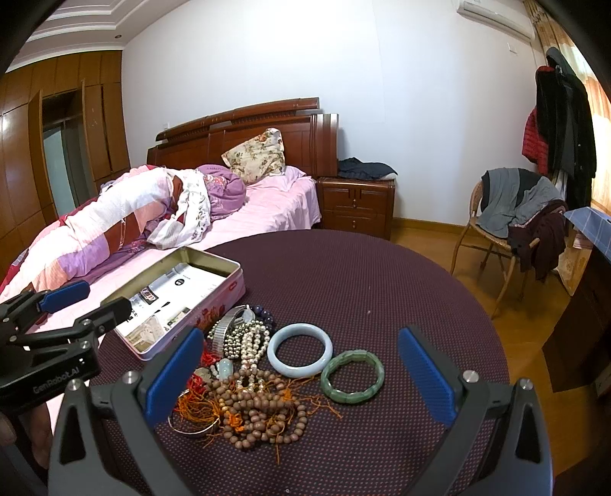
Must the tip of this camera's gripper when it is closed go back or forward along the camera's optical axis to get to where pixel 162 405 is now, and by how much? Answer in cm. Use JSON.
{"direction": "back", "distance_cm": 6.9}

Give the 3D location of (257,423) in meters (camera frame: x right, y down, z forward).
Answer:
(-0.035, 0.142, 0.165)

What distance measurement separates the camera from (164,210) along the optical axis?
90.1 centimetres

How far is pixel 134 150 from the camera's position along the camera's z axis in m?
2.236

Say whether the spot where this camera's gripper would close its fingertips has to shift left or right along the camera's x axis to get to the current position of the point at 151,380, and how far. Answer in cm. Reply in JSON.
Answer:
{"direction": "left", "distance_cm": 5.2}

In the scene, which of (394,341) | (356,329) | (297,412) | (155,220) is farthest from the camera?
(155,220)

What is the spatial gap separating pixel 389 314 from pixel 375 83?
1.848 meters

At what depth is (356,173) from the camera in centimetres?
153.8

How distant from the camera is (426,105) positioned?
1312 millimetres

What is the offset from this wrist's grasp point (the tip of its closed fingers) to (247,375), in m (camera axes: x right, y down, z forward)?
(-0.053, 0.081, 0.086)

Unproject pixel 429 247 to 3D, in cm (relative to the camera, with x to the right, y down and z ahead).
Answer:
(100.9, -9.7, 159.0)

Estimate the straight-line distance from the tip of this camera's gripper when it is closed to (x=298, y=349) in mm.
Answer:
151

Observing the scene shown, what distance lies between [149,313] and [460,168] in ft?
6.979

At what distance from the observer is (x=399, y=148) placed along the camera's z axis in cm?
157.9

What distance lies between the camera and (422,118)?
4.555 feet

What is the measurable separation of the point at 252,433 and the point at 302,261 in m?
0.305

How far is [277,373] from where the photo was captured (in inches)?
9.24

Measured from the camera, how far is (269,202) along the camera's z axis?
1235 millimetres

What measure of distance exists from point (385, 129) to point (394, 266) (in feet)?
5.349

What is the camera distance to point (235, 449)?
156 mm

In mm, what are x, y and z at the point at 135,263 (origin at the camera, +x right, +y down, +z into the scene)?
(-630, 12, 752)

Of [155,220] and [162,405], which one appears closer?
[162,405]

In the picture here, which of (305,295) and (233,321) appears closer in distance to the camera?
(233,321)

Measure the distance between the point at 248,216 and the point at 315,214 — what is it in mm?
588

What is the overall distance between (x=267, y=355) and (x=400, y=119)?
189.4 centimetres

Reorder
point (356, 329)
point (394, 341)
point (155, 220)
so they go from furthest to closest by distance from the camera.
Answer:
1. point (155, 220)
2. point (356, 329)
3. point (394, 341)

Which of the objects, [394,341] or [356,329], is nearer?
[394,341]
